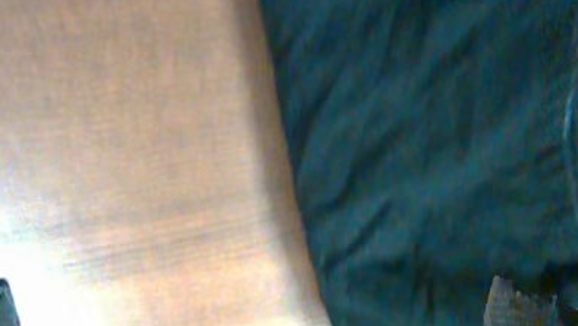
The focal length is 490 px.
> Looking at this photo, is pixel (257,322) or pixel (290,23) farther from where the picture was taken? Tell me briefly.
It's pixel (257,322).
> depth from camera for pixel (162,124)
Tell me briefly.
26.6cm or so.
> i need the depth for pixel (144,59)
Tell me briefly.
The camera is 25.1cm from pixel (144,59).
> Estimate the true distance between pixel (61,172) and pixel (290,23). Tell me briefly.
Roughly 15.2cm in a straight line.
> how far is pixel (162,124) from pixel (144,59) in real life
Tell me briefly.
Looks like 3.8cm.
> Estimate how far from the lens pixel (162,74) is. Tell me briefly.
Maybe 25.6cm.
